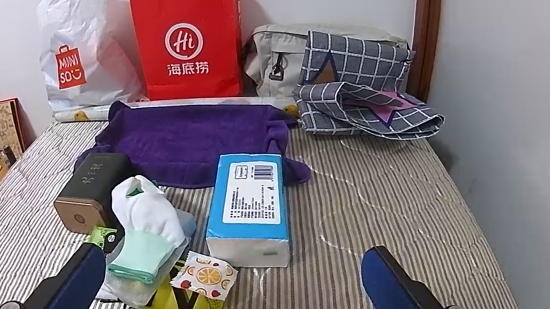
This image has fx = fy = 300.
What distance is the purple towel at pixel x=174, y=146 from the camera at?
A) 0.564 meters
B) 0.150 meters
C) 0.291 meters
A) 0.564 meters
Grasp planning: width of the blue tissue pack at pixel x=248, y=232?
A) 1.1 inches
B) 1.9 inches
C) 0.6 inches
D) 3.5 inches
D) 3.5 inches
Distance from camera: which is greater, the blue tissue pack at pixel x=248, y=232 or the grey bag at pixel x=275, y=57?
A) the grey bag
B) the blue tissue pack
A) the grey bag
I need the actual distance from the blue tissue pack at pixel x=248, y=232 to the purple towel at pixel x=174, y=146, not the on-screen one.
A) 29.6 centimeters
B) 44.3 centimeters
A) 29.6 centimeters
